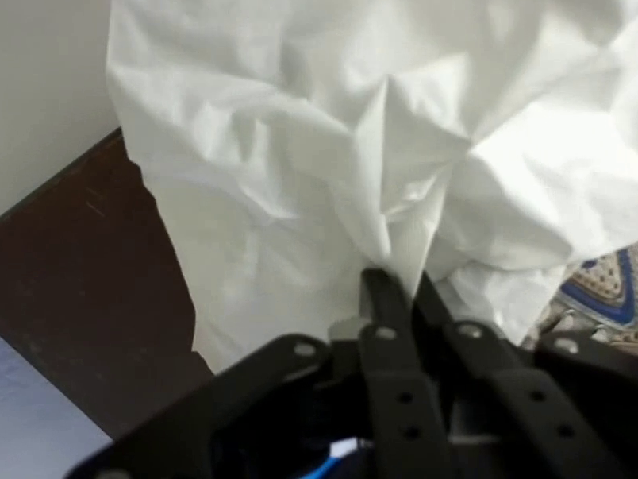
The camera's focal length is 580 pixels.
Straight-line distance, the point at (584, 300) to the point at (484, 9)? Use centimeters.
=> about 12.4 cm
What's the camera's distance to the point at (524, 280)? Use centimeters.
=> about 16.1 cm
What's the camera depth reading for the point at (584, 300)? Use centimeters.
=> about 22.0 cm
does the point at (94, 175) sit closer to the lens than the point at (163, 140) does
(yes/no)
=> no
